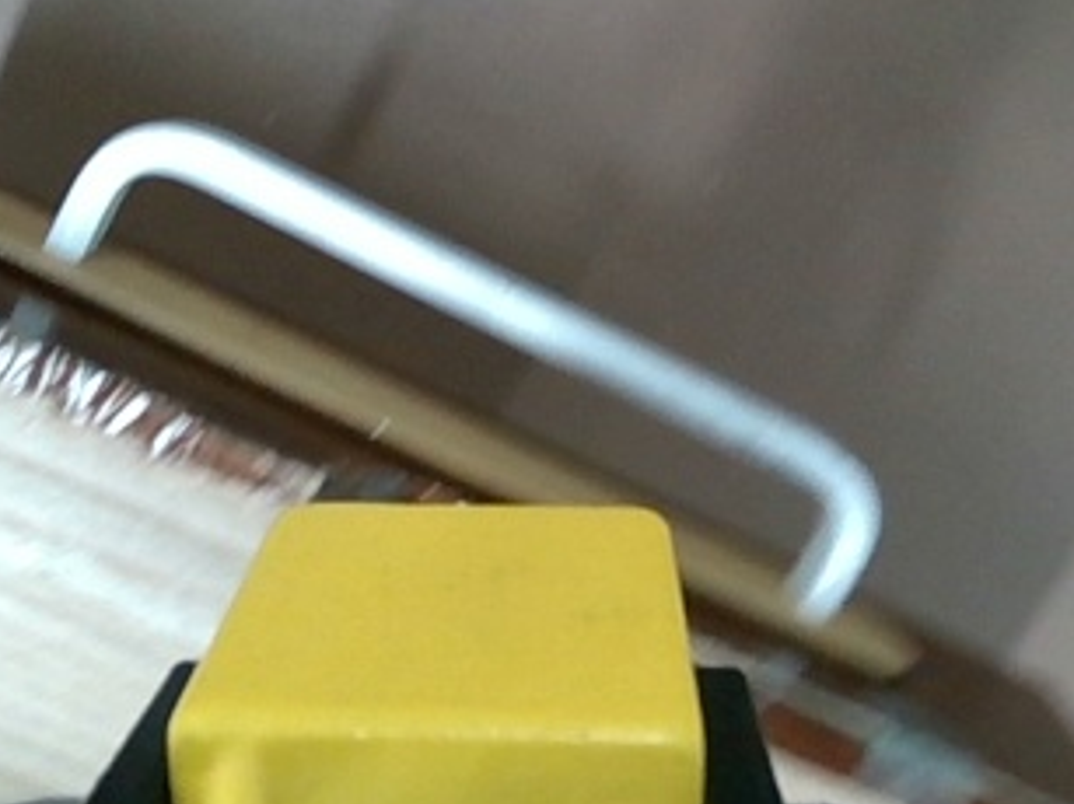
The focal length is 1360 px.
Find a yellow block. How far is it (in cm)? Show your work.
Position in the image: (432, 735)
Edges: (176, 795), (701, 795)
Size in pixels = 701 - 176 = 525 px
Actual size ≈ 4.8 cm
Depth = focal length · actual size / size in pixels = 1360 · 4.8 / 525 = 12.4 cm
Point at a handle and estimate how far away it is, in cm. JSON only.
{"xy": [190, 155], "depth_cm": 24.5}
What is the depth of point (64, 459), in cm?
28.8
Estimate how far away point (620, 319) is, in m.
0.412
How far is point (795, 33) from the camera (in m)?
0.391
